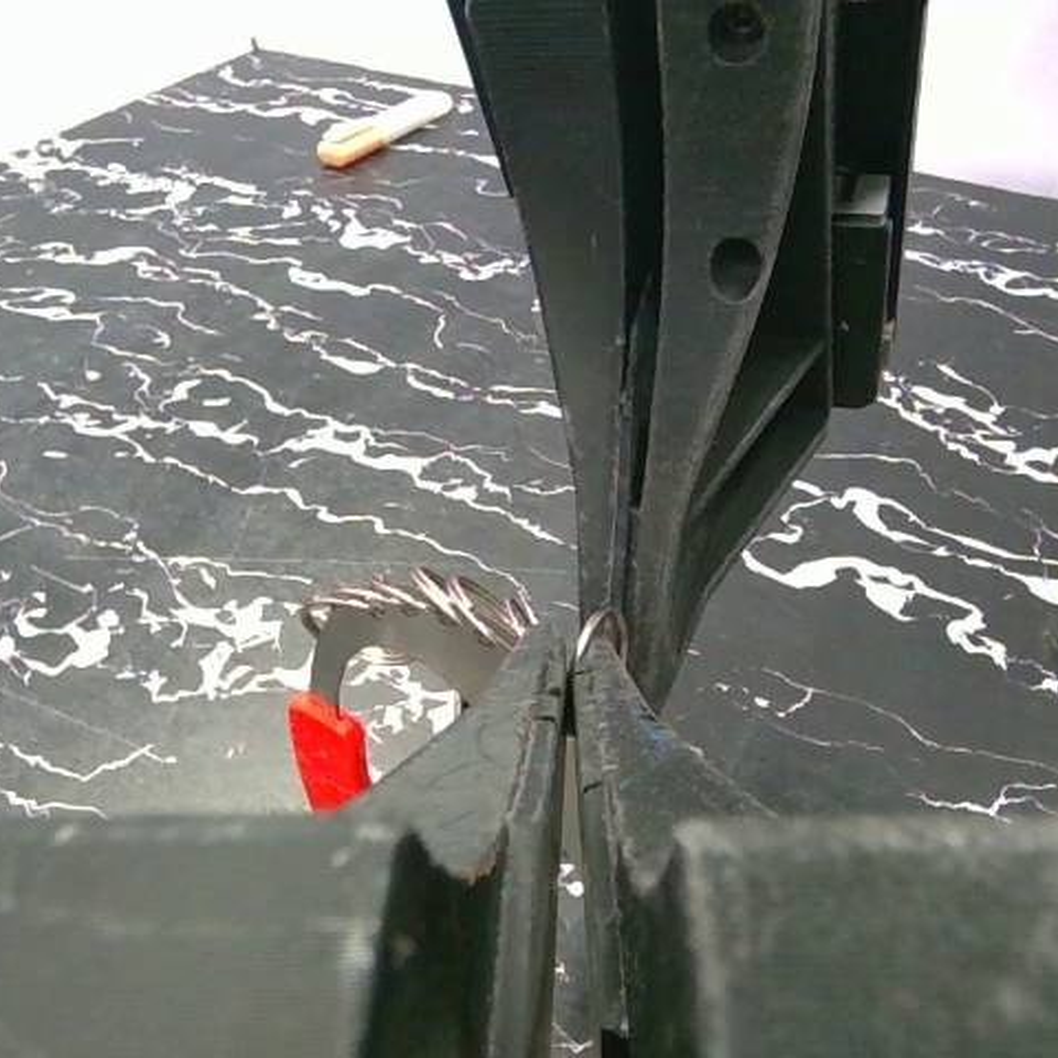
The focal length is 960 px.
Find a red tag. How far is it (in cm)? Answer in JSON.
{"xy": [325, 732], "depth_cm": 17.5}
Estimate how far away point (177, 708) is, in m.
0.305
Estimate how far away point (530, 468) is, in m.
0.393
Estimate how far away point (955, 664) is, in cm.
32.0
